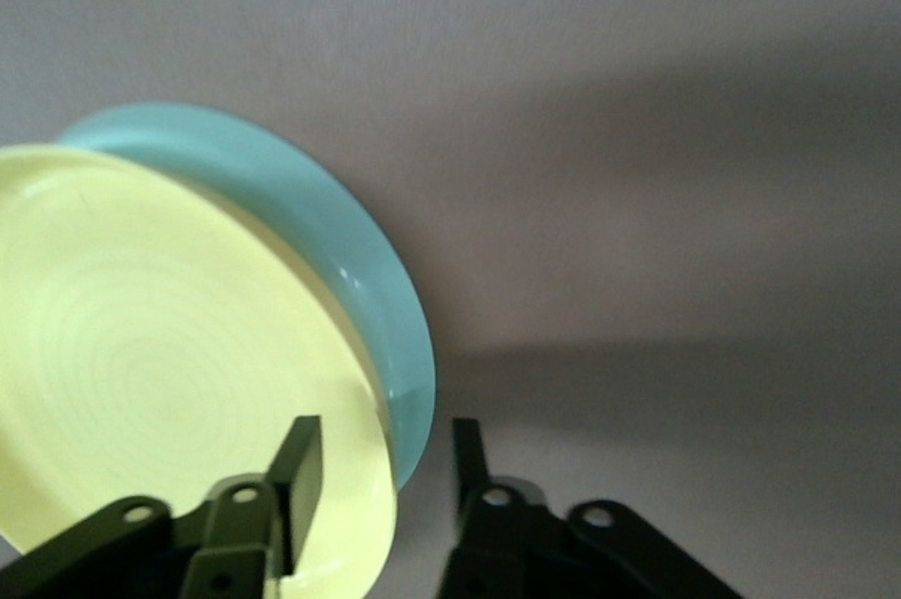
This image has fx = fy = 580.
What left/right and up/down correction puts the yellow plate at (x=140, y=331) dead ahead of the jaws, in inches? left 3.6 inches / up 0.9 inches
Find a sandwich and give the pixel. not in frame
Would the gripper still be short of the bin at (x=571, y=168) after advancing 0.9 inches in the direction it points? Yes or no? not in the image
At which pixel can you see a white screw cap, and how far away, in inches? not in the image
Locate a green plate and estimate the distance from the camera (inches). (x=327, y=204), 7.1 inches
